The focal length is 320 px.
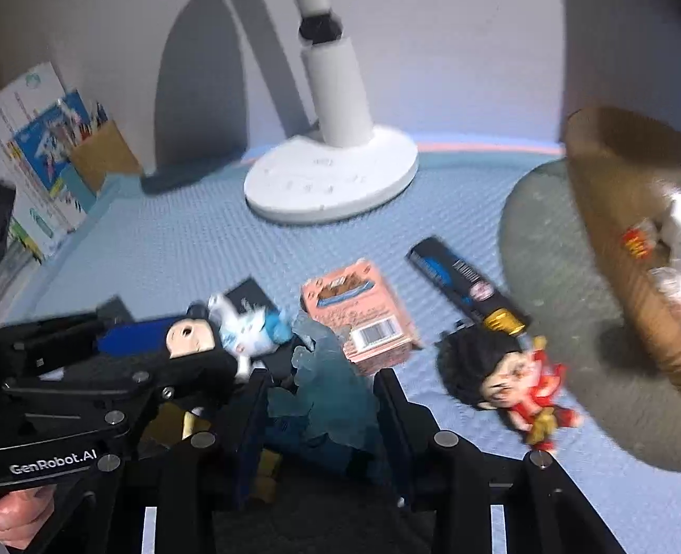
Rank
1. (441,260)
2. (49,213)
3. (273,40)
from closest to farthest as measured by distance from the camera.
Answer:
(441,260)
(273,40)
(49,213)

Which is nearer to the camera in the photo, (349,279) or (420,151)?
(349,279)

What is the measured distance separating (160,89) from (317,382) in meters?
0.45

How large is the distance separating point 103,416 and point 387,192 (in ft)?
0.74

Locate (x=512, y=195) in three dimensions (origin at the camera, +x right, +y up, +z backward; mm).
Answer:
(136, 65, -223)

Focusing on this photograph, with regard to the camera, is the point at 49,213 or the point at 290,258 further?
the point at 49,213

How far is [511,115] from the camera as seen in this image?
29.2 centimetres

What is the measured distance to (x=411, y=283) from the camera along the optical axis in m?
0.19

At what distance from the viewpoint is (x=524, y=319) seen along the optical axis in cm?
14.8

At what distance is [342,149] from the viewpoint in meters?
0.29

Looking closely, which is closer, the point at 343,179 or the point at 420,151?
the point at 343,179

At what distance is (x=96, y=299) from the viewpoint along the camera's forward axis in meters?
0.25

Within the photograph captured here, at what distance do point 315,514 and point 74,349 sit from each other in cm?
14.2

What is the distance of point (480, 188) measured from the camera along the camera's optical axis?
236mm

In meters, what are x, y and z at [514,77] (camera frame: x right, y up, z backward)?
(0.186, 0.210, -0.258)

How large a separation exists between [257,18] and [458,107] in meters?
0.24

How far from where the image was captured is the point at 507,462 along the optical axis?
2.67 inches

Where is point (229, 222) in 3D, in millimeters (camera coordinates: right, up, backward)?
(-100, 50, -278)

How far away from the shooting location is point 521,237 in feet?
0.65

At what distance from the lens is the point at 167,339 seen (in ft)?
0.47

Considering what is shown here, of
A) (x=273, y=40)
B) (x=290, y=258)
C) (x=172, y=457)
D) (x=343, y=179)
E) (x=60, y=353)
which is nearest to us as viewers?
(x=172, y=457)

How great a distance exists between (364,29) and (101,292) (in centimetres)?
37.6

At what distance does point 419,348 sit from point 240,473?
0.386 ft
